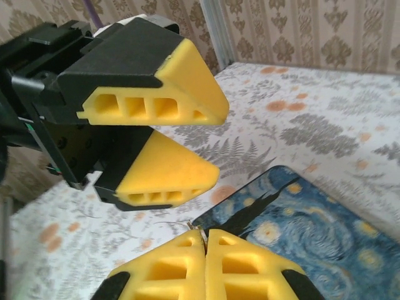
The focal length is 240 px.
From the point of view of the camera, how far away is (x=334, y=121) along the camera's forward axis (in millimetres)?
408

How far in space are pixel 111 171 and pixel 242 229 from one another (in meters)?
0.137

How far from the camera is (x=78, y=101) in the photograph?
0.096 metres

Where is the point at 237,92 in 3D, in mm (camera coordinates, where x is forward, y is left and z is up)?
(604, -87, 142)

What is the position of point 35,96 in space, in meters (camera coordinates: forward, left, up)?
(0.096, 0.066, 0.021)

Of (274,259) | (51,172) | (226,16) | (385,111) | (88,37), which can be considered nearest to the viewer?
(274,259)

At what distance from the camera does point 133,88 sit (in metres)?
0.094

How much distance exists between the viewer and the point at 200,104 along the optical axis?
0.334ft

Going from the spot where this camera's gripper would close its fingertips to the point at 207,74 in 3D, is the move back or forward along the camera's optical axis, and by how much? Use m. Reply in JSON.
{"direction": "forward", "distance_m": 0.020}

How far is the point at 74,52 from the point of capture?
11.5 cm

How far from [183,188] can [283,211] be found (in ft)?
0.407

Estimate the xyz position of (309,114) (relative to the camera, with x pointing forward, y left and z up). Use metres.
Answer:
(0.442, -0.196, 0.064)

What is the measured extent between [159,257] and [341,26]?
1.960ft

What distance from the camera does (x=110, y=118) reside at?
0.104 metres

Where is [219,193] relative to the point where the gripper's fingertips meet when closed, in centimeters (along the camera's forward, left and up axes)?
(27.9, -2.5, -3.2)

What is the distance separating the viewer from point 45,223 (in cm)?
46.2

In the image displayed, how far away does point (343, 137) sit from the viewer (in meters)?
0.374

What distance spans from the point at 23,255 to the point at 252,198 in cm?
41.5

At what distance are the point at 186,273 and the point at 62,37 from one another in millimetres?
114

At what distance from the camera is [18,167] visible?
1.897 feet

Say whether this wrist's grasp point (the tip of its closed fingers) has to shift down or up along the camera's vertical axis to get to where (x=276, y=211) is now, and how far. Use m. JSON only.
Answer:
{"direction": "down", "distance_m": 0.023}

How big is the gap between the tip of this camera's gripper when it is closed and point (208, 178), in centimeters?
6.0

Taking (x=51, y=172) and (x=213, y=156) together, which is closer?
(x=51, y=172)

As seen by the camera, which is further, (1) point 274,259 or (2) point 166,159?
(2) point 166,159

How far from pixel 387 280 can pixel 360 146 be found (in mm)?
232

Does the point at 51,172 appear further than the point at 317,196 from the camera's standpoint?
No

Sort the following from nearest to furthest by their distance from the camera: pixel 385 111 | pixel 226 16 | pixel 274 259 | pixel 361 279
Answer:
pixel 274 259, pixel 361 279, pixel 385 111, pixel 226 16
